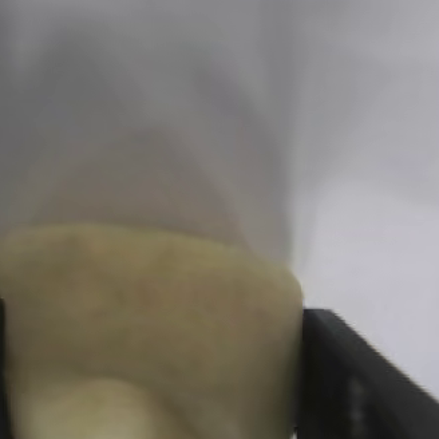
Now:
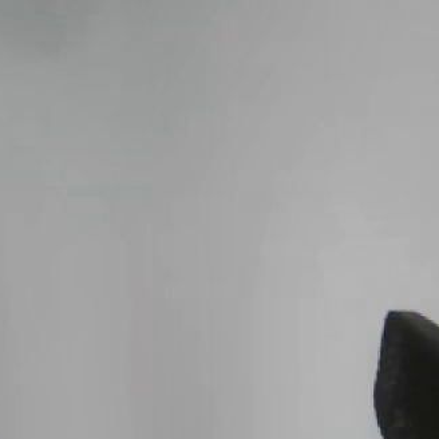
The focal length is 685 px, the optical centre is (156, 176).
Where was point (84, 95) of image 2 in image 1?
out of view
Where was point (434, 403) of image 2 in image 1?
on the gripper
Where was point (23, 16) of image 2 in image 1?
out of view
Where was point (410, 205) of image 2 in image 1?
out of view
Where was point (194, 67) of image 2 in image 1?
out of view
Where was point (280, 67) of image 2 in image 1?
out of view
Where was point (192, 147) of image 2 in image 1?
out of view
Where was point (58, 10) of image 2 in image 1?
out of view
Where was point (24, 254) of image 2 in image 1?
out of view
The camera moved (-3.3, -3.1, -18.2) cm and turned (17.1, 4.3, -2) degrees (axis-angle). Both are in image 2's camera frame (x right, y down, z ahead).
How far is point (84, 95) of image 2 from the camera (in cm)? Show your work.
In image 1: out of view, so can't triangulate
Depth by eye ≈ 30.7 cm
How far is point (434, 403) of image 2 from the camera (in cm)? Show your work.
In image 1: it moves with the camera, so can't triangulate
Depth by eye ≈ 10.2 cm
